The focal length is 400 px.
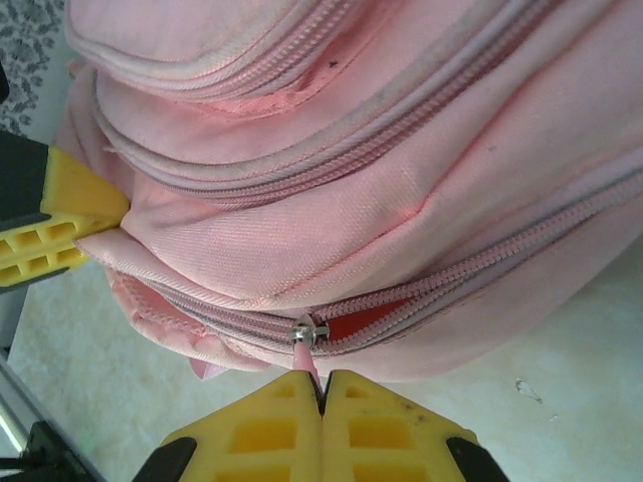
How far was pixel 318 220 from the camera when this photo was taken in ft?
0.31

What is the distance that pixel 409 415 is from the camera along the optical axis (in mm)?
70

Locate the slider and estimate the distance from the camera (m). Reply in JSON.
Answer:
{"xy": [309, 332], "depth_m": 0.107}

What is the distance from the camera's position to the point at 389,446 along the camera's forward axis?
0.07 metres

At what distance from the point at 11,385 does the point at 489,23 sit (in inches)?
26.18

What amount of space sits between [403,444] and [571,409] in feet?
0.43

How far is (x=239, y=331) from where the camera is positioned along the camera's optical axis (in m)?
0.12

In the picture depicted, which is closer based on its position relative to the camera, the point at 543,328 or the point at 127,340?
the point at 543,328

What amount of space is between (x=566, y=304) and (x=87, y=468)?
0.43 meters

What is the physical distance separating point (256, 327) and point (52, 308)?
485mm

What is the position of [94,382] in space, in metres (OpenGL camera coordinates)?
(-0.227, -0.137, -0.392)

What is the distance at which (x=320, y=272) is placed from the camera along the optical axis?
3.85 inches

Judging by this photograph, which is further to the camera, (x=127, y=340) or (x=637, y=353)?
(x=127, y=340)

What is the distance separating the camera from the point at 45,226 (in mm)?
158

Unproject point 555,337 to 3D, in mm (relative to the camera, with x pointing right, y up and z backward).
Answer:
(101, -40, -170)

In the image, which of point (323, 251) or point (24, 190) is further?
point (24, 190)

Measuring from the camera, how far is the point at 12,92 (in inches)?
21.71

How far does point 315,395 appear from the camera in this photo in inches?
3.13
